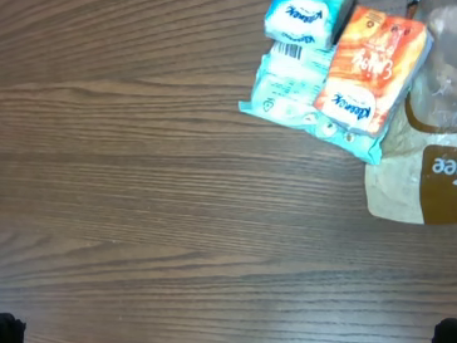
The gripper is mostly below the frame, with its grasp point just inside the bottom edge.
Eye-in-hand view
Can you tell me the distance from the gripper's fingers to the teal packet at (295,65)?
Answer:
25.8cm
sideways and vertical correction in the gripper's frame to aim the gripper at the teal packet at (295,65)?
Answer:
right: 4.3cm, up: 2.6cm
